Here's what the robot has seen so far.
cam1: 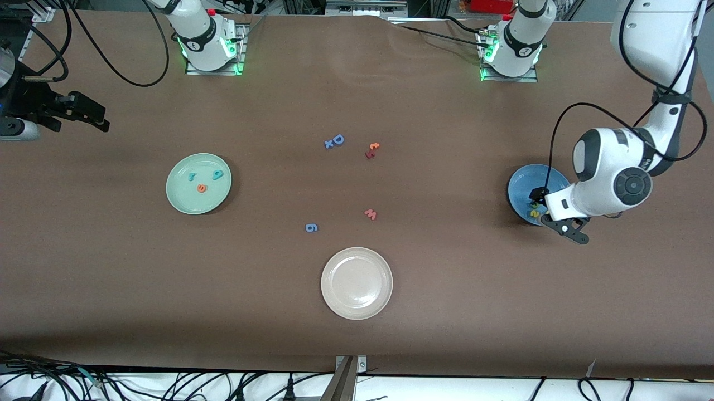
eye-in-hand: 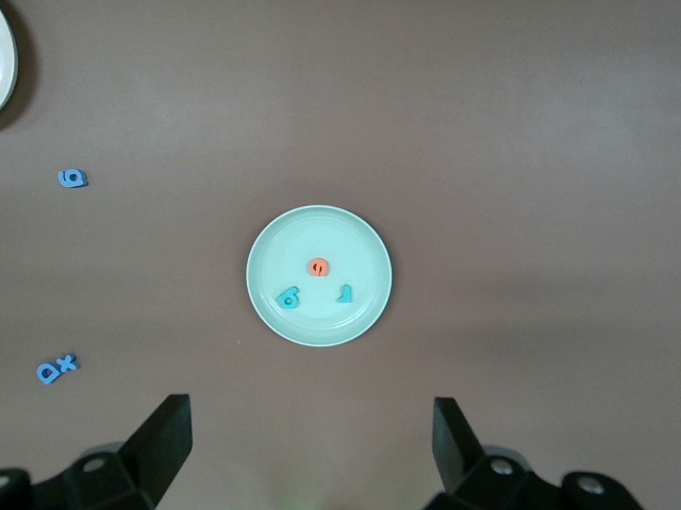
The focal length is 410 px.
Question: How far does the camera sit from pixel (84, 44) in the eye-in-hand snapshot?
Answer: 0.540 m.

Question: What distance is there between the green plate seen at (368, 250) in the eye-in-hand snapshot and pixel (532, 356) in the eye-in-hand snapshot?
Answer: 0.289 m.

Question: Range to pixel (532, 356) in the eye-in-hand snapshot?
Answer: 0.600 m.

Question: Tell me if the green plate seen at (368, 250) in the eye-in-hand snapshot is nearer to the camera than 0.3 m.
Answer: Nope.

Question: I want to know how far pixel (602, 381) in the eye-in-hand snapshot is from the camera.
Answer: 0.603 m.

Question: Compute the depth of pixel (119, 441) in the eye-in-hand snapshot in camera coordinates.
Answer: 0.646 m.

